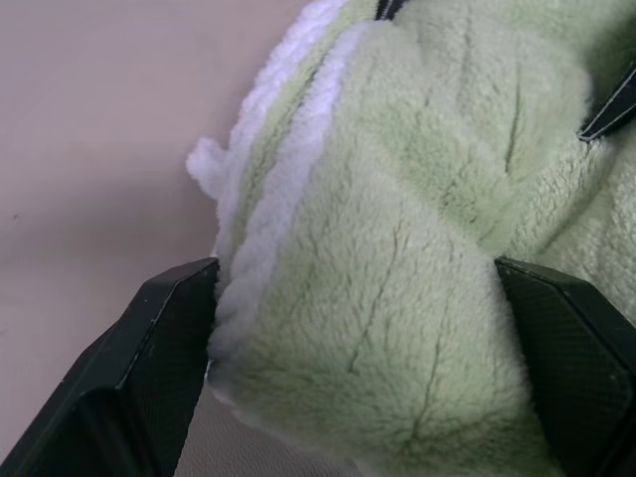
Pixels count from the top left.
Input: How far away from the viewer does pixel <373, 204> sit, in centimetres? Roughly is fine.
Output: 8
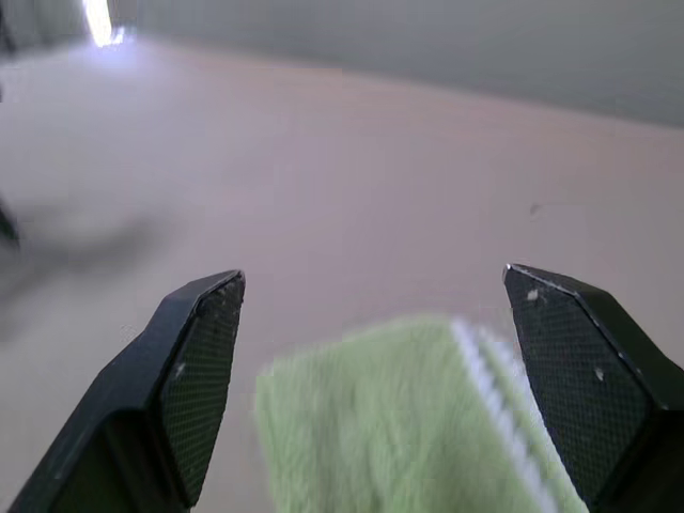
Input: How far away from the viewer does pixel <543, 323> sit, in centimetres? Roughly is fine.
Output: 9
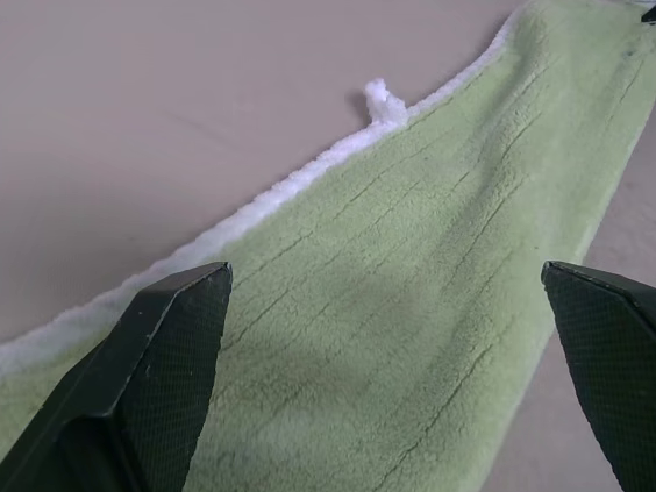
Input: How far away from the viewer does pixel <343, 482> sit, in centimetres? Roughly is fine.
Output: 12
